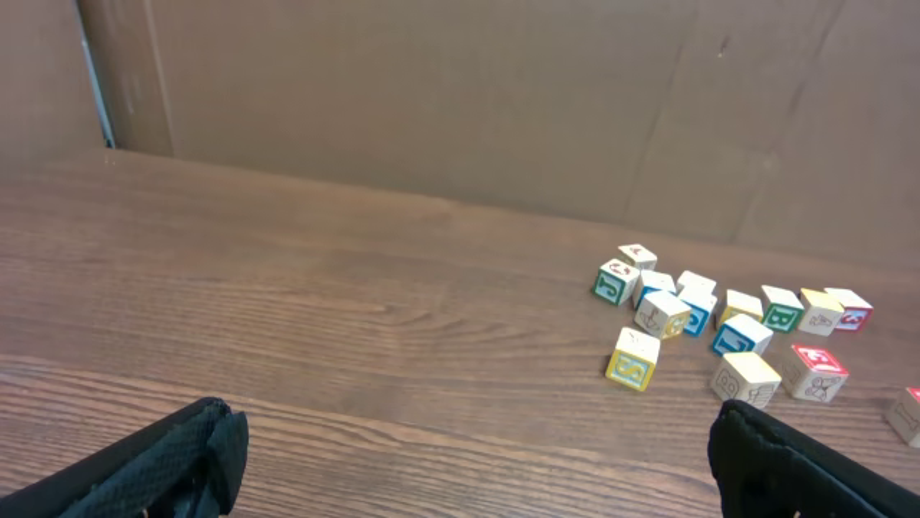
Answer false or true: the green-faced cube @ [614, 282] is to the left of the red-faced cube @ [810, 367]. true
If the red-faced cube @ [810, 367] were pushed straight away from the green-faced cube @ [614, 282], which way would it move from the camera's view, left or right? right
